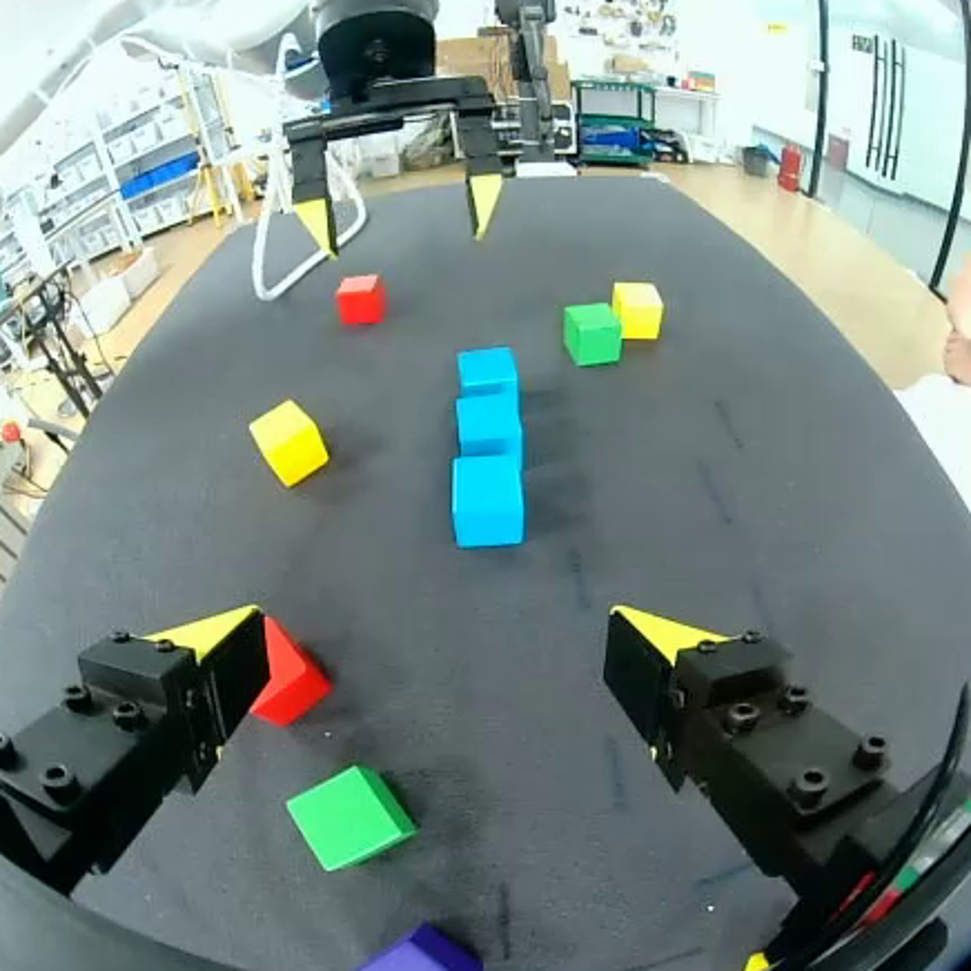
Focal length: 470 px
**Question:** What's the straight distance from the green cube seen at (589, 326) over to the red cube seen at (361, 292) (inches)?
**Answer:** The estimated distance from the red cube seen at (361, 292) to the green cube seen at (589, 326) is 6.9 inches.

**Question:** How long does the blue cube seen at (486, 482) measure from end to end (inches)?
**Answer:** In the real world, the longest dimension of the blue cube seen at (486, 482) is about 1.6 inches.

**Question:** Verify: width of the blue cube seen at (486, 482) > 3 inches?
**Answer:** No

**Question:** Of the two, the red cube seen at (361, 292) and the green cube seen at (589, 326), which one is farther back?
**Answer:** Between the green cube seen at (589, 326) and the red cube seen at (361, 292), the one that lies farther from the camera is the red cube.

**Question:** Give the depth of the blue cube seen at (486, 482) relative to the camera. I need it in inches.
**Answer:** From where the picture was taken, the blue cube seen at (486, 482) is about 8.0 inches away.

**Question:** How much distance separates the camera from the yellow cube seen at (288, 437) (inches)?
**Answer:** Along the camera's viewing axis, the yellow cube seen at (288, 437) is 9.4 inches out.

